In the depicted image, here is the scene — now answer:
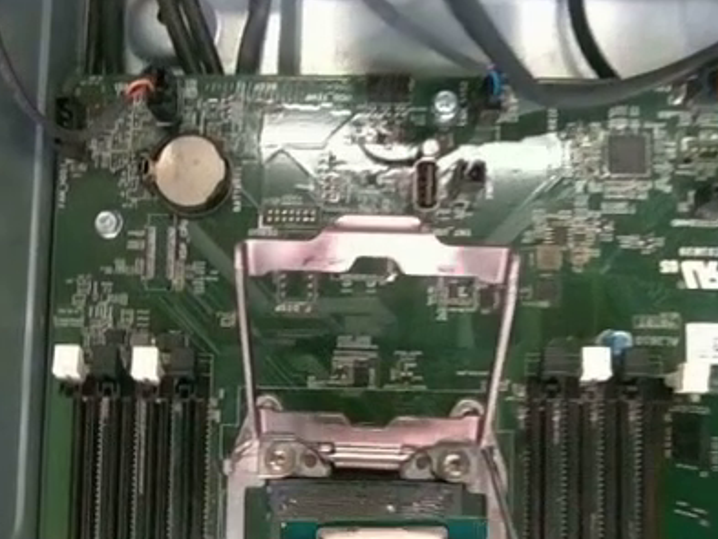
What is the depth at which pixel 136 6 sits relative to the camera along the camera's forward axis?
233mm

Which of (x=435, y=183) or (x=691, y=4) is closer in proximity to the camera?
(x=435, y=183)

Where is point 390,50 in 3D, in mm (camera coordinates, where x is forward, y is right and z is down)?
(228, 9, -66)

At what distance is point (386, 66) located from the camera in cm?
22.7

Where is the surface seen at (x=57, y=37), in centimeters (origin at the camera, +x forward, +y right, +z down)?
(21.4, -8.7, -6.7)

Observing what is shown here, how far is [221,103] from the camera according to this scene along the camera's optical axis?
0.212 meters

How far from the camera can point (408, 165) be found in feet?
0.684

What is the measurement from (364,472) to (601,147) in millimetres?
113

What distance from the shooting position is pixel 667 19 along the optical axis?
0.753 ft

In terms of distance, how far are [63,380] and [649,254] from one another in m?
0.162

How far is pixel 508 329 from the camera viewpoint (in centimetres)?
20.0

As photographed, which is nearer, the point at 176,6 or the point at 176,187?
the point at 176,187

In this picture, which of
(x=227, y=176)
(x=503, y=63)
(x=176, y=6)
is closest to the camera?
(x=503, y=63)

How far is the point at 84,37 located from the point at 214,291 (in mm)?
93

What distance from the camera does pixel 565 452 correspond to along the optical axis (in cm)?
19.3

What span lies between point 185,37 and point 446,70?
0.080 metres

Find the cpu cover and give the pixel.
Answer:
(373,245)

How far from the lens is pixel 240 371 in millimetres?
199
